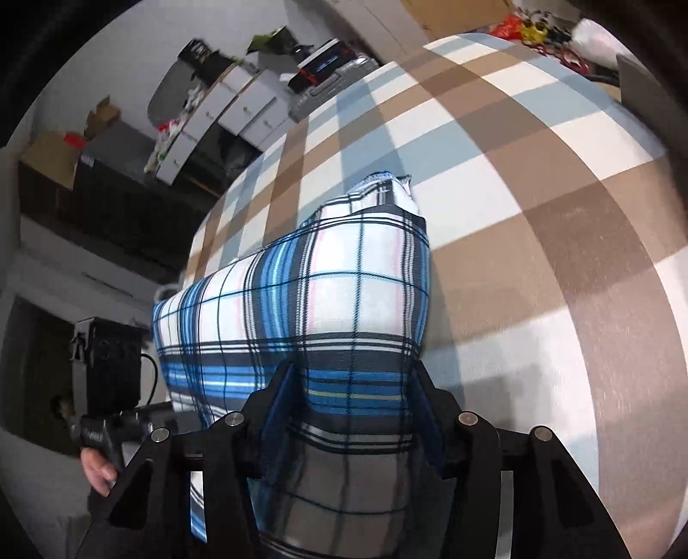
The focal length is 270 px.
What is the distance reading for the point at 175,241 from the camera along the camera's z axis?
1685mm

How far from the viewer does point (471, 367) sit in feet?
0.36

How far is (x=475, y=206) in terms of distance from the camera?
0.14m

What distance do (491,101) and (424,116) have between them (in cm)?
6.5

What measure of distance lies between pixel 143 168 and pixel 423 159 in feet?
6.28

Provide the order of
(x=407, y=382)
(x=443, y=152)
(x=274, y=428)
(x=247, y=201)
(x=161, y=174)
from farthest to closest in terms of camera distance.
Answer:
(x=161, y=174) → (x=247, y=201) → (x=443, y=152) → (x=407, y=382) → (x=274, y=428)

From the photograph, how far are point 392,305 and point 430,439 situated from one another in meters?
0.06

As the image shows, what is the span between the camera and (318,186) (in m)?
0.25

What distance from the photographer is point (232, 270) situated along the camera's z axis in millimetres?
163

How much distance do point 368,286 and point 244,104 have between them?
1.44 m

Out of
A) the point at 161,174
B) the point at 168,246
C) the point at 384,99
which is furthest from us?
the point at 168,246

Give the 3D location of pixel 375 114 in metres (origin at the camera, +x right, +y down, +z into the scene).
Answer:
(0.027, -0.203, 0.245)

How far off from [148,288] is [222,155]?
159.0 cm

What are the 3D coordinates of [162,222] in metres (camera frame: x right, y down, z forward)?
(-1.354, -0.528, 1.496)

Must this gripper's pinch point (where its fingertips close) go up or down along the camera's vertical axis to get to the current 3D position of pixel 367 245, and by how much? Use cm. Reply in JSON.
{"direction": "up", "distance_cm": 6.0}

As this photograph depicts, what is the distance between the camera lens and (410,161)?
0.18 meters

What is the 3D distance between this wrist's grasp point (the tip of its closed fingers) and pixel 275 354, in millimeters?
42

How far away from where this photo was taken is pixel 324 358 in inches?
4.58

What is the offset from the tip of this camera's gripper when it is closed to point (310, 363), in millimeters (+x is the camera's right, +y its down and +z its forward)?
(-20, -6, -10)

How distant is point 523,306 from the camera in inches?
4.08

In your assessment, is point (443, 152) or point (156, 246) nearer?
point (443, 152)

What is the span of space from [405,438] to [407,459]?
0.037 ft

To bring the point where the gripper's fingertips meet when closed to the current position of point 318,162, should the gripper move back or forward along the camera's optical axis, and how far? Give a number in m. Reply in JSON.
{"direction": "forward", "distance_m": 0.140}

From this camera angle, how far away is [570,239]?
96mm

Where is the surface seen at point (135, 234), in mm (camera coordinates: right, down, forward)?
(-1732, -491, 1563)

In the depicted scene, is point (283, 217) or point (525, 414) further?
point (283, 217)

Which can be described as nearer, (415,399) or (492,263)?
(415,399)
